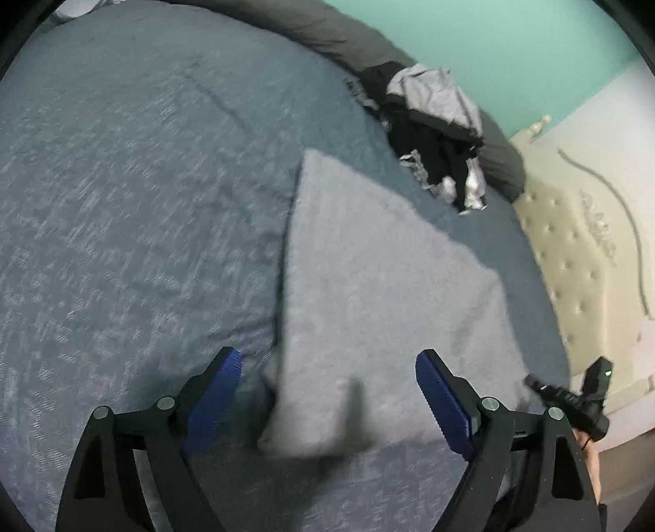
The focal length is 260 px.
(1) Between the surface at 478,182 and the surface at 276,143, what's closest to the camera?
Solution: The surface at 276,143.
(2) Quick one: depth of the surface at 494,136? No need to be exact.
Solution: 82 cm.
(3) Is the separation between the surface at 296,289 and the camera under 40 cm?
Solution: Yes.
